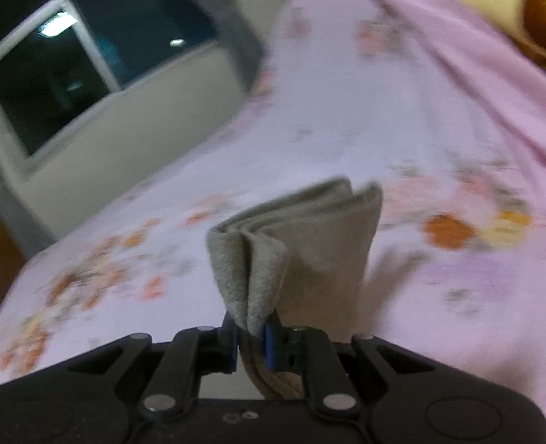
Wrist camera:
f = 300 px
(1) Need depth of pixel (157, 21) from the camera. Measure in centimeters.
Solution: Roughly 157.4cm
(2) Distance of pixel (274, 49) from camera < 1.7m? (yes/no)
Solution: Yes
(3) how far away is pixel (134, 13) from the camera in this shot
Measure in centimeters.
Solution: Roughly 149.8cm
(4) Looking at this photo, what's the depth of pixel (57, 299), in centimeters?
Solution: Roughly 63.8cm
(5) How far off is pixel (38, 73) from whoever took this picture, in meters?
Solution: Roughly 1.424m
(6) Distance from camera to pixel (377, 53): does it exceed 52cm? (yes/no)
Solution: No
